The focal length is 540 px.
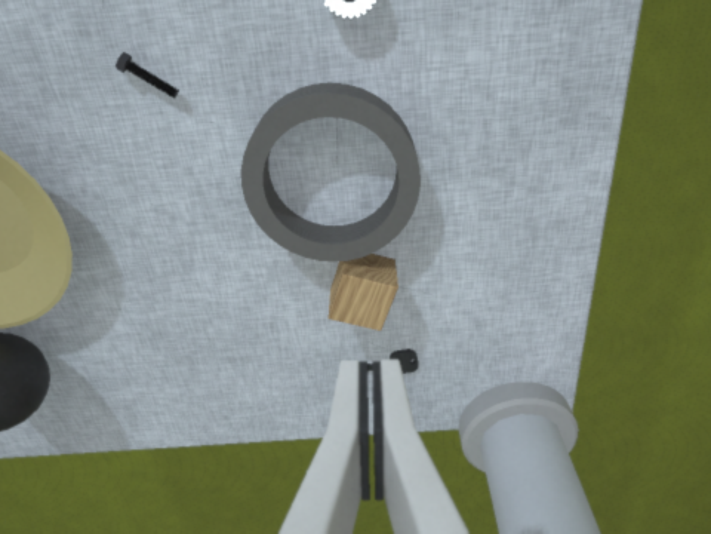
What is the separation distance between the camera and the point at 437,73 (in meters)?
0.294

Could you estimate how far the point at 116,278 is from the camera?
36.5 centimetres

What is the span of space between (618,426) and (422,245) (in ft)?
4.561

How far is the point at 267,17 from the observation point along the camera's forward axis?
280 mm

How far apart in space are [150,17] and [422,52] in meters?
0.142

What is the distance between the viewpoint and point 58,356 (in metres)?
0.401

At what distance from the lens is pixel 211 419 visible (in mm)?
435

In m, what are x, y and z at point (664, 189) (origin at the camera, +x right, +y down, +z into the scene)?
(0.636, -0.160, 1.109)

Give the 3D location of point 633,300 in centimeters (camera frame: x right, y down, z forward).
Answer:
(64.8, 7.8, 125.6)

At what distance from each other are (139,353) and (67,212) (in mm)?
116

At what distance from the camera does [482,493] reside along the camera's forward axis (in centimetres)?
163.0

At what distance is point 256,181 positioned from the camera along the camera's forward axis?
11.89 inches

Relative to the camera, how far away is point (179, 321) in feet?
1.258

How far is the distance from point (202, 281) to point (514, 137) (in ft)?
0.719
